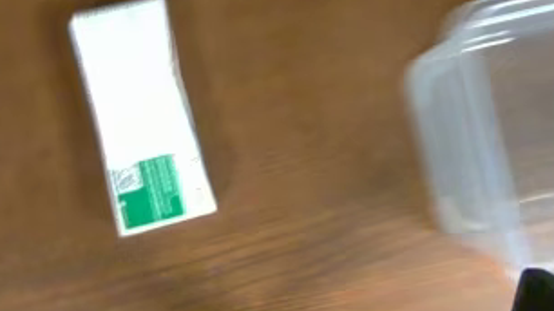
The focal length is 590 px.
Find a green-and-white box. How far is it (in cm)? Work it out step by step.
Position in the image: (124, 38)
Edges: (114, 6), (168, 223)
Span in pixels = √((168 − 114)² + (223 − 6)²) = 224 px
True span ≈ 12.0 cm
Depth = focal length × true span ÷ span in pixels = 590 × 12.0 ÷ 224 = 31.6 cm
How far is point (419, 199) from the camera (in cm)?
34.3
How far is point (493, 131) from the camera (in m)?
0.349
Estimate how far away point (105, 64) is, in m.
0.314
